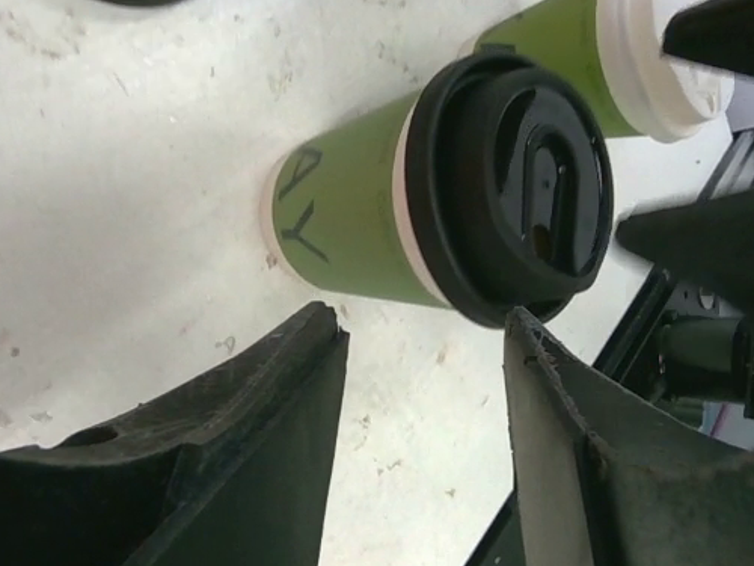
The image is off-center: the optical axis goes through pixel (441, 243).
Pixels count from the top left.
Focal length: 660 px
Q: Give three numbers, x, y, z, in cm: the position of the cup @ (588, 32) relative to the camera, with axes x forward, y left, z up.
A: [27.7, -6.3, 9.0]
